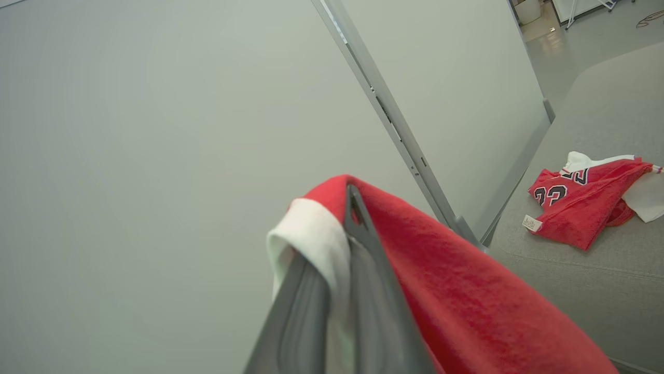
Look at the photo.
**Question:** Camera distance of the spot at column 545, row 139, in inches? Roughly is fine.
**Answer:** 30 inches.

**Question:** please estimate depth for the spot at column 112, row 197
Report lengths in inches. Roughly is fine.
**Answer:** 16 inches.

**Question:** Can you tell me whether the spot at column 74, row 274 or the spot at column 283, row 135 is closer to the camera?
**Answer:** The spot at column 74, row 274.

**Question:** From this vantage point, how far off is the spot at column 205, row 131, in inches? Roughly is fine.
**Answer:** 19 inches.

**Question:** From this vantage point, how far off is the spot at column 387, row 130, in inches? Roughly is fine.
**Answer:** 30 inches.

